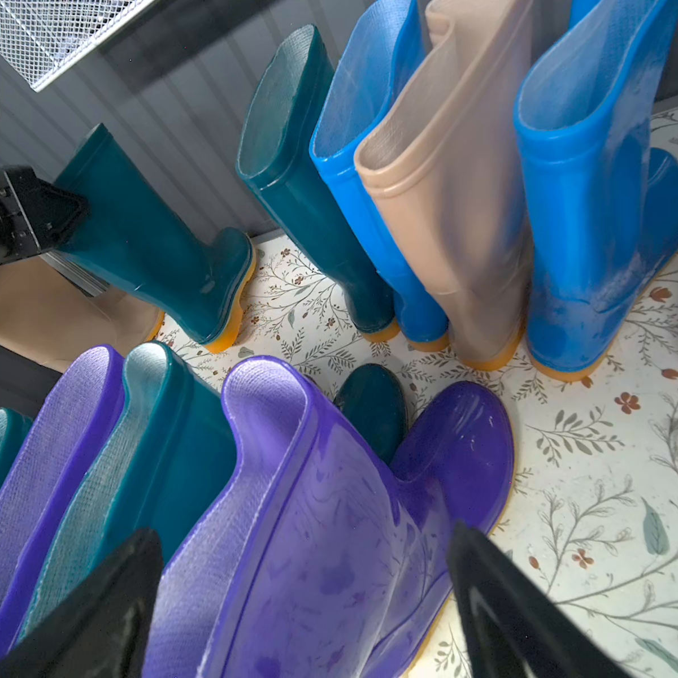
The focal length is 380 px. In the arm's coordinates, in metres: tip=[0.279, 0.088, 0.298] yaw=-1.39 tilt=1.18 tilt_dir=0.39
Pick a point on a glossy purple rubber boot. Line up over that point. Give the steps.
Glossy purple rubber boot: pixel (306, 585)
Going straight down, the gripper lands at: (484, 620)
Gap right in the image ≈ -0.033 m
Gap up in the image ≈ 0.000 m
Image right, in the arm's axes = (cos(yaw), sin(yaw)) = (cos(-1.39), sin(-1.39)) = (0.180, -0.984)
Image up, in the arm's axes = (-sin(yaw), cos(yaw)) = (0.984, 0.180)
Move = gap right · image right + gap up · image up = -0.033 · (0.180, -0.984) + 0.000 · (0.984, 0.180) = (-0.006, 0.032) m
Goal = tip + move = (0.279, 0.088) + (-0.006, 0.032) = (0.273, 0.120) m
Length of the move = √((-0.006)² + 0.032²) = 0.033 m
Lined up already (within 0.02 m)? 0.033 ≥ 0.02, so no
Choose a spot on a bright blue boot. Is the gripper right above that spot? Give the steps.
Bright blue boot: pixel (607, 191)
Going straight down, the gripper lands at: (484, 620)
Gap right in the image ≈ 0.125 m
Gap up in the image ≈ 0.141 m
Image right, in the arm's axes = (cos(yaw), sin(yaw)) = (cos(-1.39), sin(-1.39)) = (0.180, -0.984)
Image up, in the arm's axes = (-sin(yaw), cos(yaw)) = (0.984, 0.180)
Move = gap right · image right + gap up · image up = 0.125 · (0.180, -0.984) + 0.141 · (0.984, 0.180) = (0.161, -0.098) m
Goal = tip + move = (0.279, 0.088) + (0.161, -0.098) = (0.440, -0.010) m
Length of the move = √(0.161² + (-0.098)²) = 0.188 m
Lined up (within 0.02 m)? 0.188 ≥ 0.02, so no
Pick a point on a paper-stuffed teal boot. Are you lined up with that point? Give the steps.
Paper-stuffed teal boot: pixel (133, 243)
Going straight down, the gripper lands at: (484, 620)
Gap right in the image ≈ -0.271 m
Gap up in the image ≈ 0.330 m
Image right, in the arm's axes = (cos(yaw), sin(yaw)) = (cos(-1.39), sin(-1.39)) = (0.180, -0.984)
Image up, in the arm's axes = (-sin(yaw), cos(yaw)) = (0.984, 0.180)
Move = gap right · image right + gap up · image up = -0.271 · (0.180, -0.984) + 0.330 · (0.984, 0.180) = (0.276, 0.326) m
Goal = tip + move = (0.279, 0.088) + (0.276, 0.326) = (0.555, 0.414) m
Length of the move = √(0.276² + 0.326²) = 0.427 m
Lined up (within 0.02 m)? 0.427 ≥ 0.02, so no
